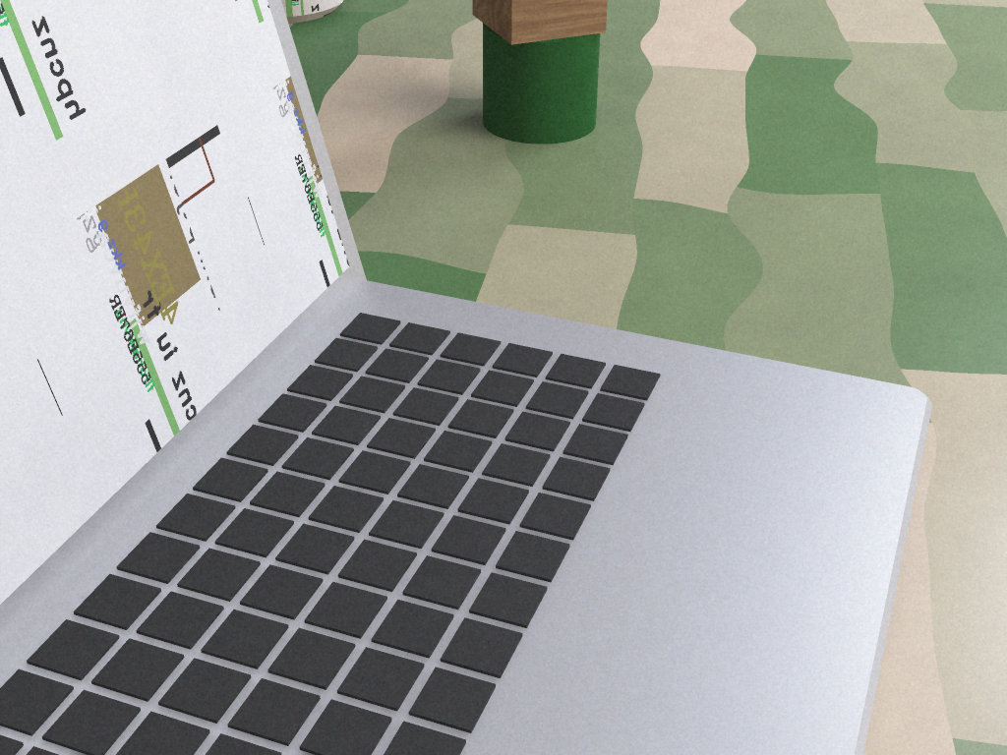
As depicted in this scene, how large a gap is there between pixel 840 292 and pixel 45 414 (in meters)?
0.307

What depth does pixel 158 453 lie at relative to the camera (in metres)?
0.392

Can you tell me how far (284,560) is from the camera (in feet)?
1.189

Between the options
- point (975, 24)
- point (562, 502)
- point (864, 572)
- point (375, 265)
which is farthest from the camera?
point (975, 24)

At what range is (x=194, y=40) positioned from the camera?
410 mm

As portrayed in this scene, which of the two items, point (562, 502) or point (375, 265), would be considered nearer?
point (562, 502)

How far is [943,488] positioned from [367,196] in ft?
0.948

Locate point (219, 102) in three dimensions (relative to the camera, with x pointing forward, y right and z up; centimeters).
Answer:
(42.1, -9.0, 8.7)

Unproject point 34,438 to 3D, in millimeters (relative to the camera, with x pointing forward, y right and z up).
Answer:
(347, -122, -16)

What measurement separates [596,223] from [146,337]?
23.8 cm

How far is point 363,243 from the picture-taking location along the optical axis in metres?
0.552

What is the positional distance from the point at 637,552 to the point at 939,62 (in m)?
0.488

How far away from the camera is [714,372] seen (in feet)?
1.467

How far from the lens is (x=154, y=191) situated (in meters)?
0.392

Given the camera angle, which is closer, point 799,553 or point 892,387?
point 799,553

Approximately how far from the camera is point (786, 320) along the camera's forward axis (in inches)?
19.71

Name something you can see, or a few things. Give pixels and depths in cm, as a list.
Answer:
- cylinder (540,87): 62.7 cm

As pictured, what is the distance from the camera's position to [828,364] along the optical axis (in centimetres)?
47.5
